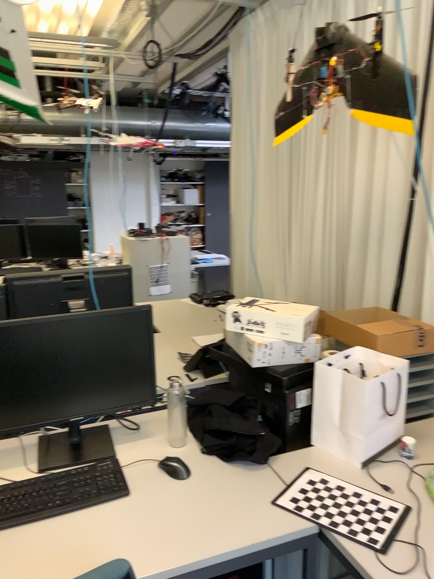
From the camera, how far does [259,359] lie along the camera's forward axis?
1.70 m

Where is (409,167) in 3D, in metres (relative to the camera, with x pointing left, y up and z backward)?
(-0.88, 0.53, -2.20)

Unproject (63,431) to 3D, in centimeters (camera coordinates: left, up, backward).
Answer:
(56, -55, -178)

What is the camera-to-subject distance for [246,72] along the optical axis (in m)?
3.62

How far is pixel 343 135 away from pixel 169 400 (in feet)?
5.50

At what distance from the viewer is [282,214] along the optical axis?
11.0 ft

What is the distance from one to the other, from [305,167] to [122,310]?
174cm

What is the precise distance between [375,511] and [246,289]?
2693 mm

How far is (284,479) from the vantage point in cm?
146

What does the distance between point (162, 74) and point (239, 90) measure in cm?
136

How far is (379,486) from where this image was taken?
4.69 ft

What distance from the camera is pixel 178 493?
4.59 ft

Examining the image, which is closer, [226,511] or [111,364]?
[226,511]

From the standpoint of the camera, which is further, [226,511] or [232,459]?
[232,459]

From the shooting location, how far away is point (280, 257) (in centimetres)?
345

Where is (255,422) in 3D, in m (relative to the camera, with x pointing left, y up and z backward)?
(-0.13, -0.47, -1.63)

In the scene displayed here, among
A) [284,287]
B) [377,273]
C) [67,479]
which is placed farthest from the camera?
[284,287]

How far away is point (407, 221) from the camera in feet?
7.28

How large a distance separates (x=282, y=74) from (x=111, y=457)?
102 inches

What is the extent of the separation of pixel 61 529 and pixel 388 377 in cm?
113

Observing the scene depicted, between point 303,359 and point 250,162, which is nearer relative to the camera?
point 303,359

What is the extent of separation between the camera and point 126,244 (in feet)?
15.2

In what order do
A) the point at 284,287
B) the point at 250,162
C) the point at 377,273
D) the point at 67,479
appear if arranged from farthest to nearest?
the point at 250,162 > the point at 284,287 > the point at 377,273 > the point at 67,479
